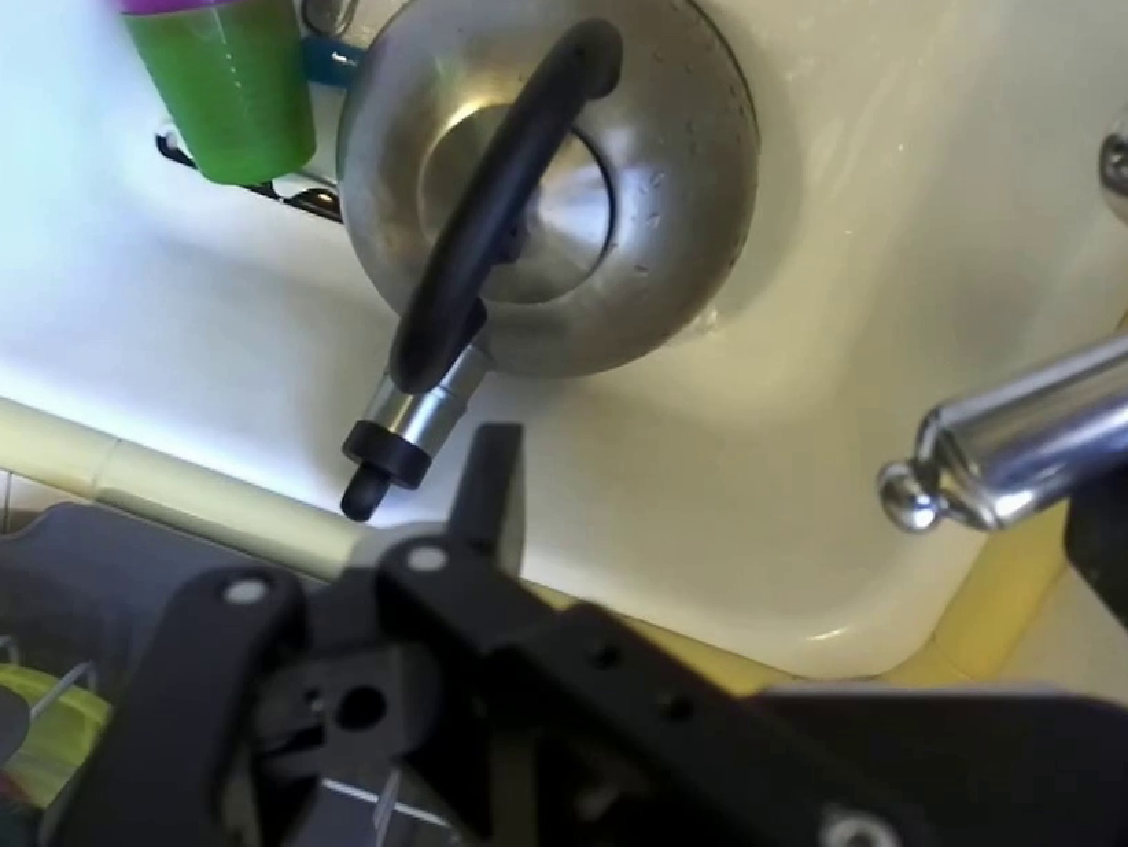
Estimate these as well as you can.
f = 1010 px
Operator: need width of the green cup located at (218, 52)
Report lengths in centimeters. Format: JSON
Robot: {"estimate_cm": 6.2}
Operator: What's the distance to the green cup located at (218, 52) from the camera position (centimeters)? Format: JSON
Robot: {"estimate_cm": 44.9}
